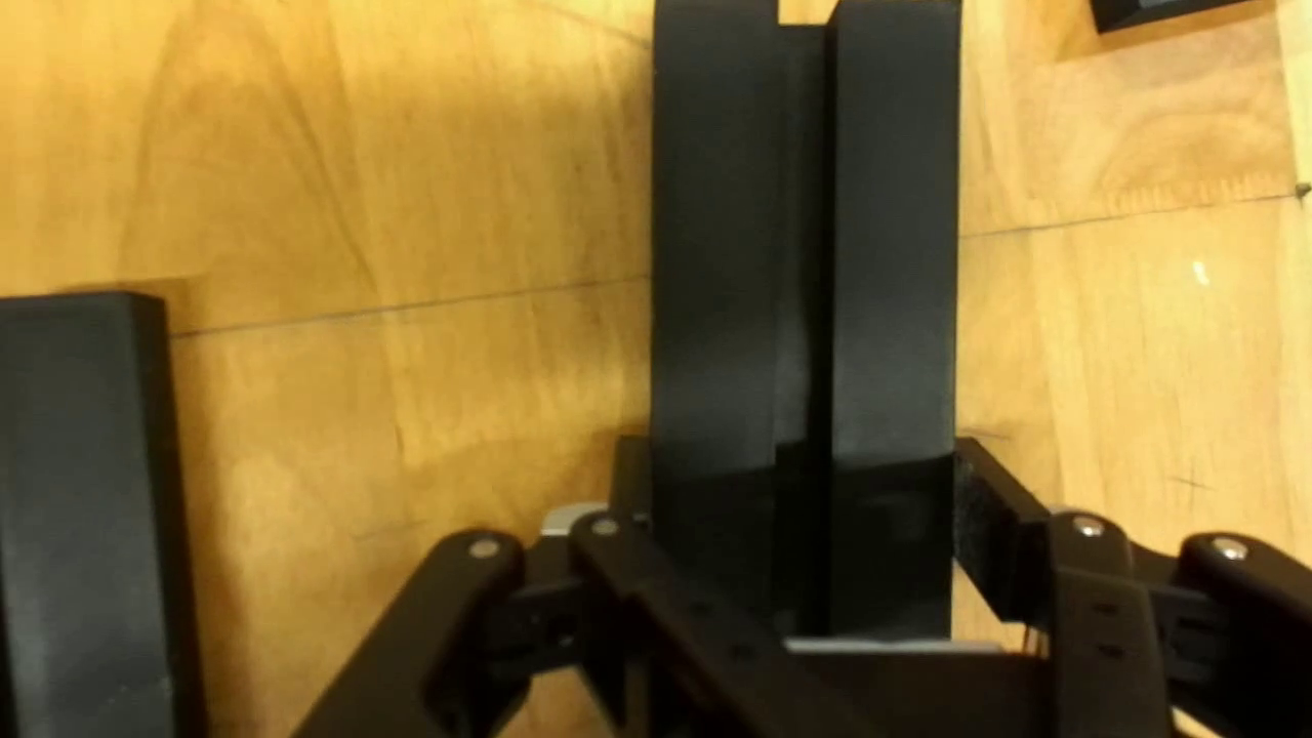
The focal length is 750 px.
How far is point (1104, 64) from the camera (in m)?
0.185
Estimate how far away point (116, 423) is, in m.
0.140
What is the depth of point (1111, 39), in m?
0.185
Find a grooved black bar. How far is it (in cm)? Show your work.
Location: (895, 37)
Edges: (834, 318), (954, 318)
Size in pixels = 954 − 834 = 120 px
Physical size ≈ 2.5 cm
Depth = focal length × physical size / size in pixels = 750 × 2.5 / 120 = 15.6 cm
